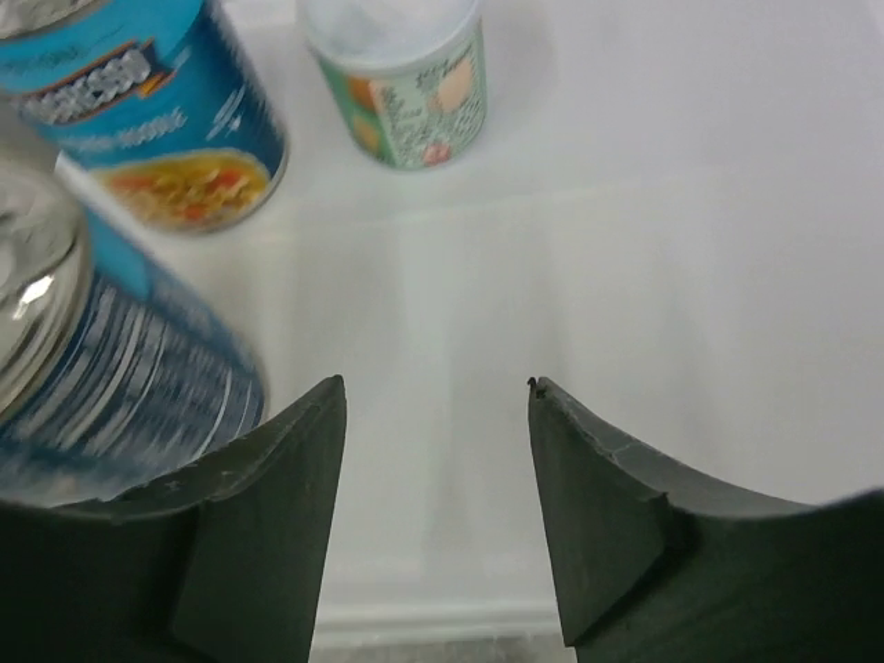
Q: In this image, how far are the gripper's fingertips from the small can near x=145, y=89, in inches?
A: 5.3 in
